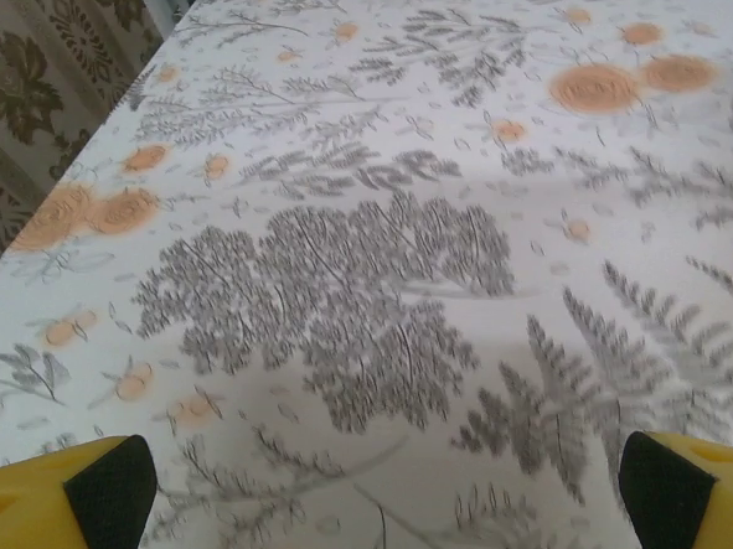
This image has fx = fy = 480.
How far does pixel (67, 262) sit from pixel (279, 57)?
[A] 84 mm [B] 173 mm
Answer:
[B]
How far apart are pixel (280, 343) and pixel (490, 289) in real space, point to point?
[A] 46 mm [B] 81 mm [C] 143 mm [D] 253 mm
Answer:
[B]
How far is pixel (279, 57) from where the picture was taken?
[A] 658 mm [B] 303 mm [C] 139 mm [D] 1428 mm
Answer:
[B]
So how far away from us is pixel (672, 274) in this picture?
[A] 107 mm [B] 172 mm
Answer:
[B]
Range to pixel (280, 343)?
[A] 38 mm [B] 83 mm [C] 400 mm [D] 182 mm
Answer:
[D]
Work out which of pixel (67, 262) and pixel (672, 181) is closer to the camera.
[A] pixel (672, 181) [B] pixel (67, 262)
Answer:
[A]
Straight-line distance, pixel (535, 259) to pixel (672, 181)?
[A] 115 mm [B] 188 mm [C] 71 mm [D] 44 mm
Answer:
[C]
